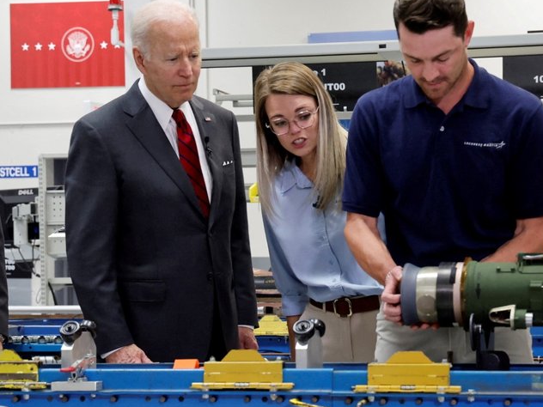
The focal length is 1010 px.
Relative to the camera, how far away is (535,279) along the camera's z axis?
6.26ft

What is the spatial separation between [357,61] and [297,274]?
202 centimetres

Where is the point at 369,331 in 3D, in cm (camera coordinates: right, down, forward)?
(27, 36, 280)

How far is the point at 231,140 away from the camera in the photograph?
8.91 ft

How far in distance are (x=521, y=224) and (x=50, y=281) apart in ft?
15.1

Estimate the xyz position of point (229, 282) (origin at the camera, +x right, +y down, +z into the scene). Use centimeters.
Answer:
(-11, 20, 259)

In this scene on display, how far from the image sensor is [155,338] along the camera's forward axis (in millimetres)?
2455

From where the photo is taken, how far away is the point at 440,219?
2186 millimetres

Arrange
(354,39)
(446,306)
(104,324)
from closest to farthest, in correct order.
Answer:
(446,306) < (104,324) < (354,39)

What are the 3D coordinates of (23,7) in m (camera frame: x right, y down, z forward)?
(-2.41, -1.90, 9.86)

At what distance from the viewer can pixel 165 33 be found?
2446 mm

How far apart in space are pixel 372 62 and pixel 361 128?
113 inches

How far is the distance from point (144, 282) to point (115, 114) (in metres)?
0.42

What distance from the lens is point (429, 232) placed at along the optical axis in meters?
2.21

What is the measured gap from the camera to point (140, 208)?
2.46 metres

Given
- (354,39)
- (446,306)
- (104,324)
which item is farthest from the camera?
(354,39)

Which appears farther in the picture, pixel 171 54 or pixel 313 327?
pixel 171 54

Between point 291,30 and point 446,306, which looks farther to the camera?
point 291,30

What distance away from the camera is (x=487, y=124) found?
7.11 feet

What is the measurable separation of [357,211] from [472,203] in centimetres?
25

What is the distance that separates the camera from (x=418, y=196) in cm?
220

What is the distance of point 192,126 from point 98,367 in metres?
0.75

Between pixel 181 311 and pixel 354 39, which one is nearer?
pixel 181 311
